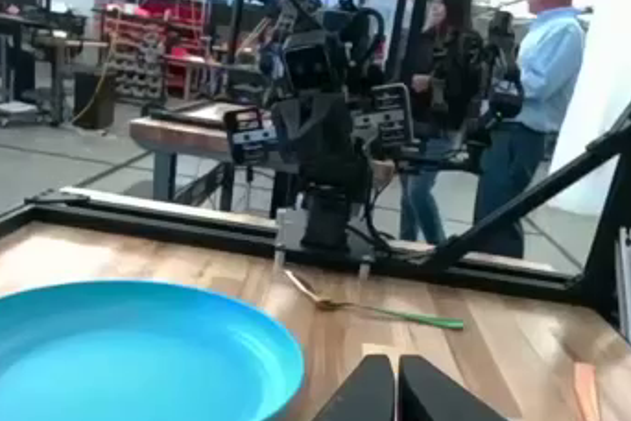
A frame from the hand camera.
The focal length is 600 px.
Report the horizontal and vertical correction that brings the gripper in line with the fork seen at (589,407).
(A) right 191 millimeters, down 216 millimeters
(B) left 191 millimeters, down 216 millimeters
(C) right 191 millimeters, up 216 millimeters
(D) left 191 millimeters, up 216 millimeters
(A)
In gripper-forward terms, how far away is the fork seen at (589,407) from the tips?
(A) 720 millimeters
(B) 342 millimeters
(B)
